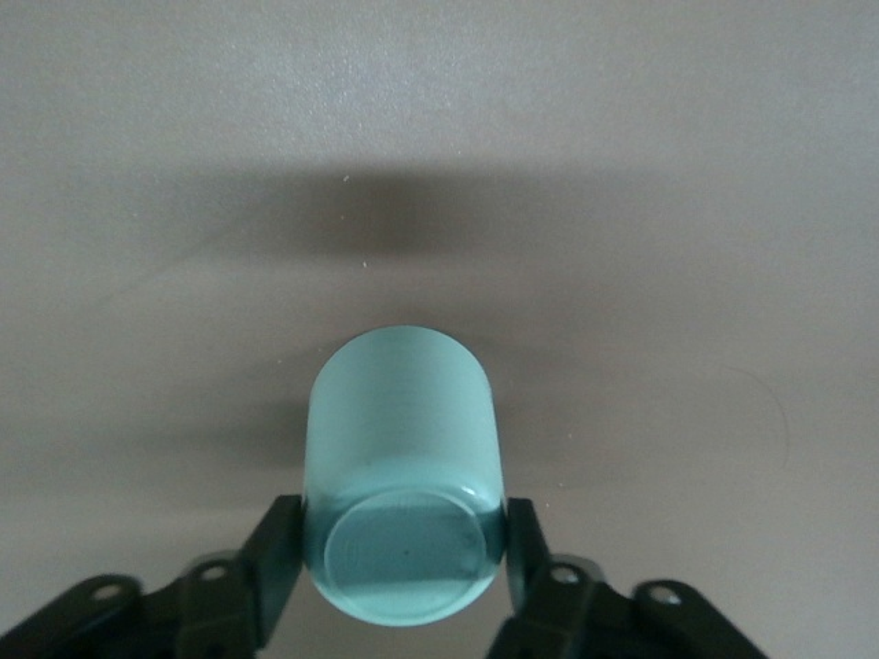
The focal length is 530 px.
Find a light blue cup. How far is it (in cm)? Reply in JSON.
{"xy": [404, 483], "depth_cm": 13.8}
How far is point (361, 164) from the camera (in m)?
0.184
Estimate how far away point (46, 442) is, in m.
0.207
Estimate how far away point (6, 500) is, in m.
0.214
